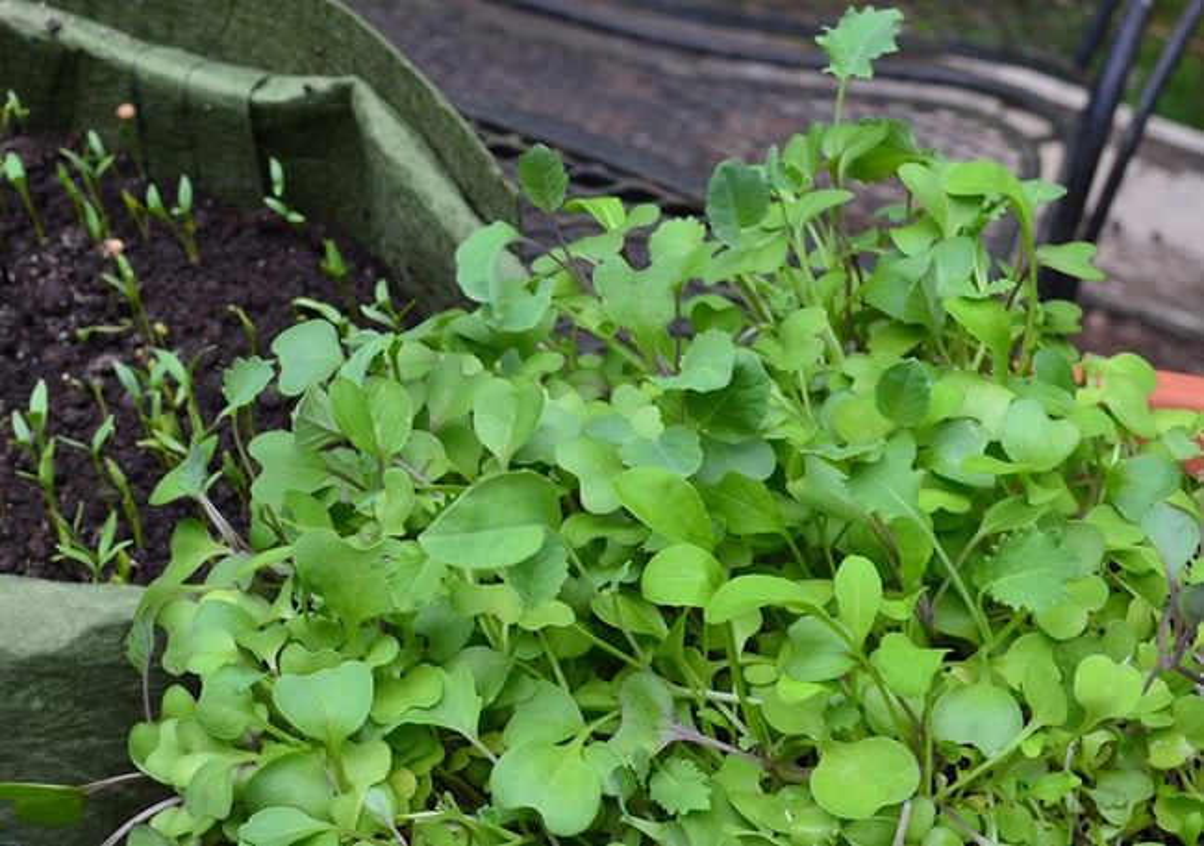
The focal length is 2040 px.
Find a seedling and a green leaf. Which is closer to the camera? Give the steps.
Seedling: at (41, 456), depth ≈ 52.0 cm
Green leaf: at (495, 522), depth ≈ 39.4 cm
Compare the depths: 39.4 < 52.0
Closer to the camera: green leaf
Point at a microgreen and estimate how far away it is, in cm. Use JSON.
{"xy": [91, 180], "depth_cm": 60.6}
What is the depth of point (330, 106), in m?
0.591
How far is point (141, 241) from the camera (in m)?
0.606
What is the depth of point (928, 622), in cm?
41.9
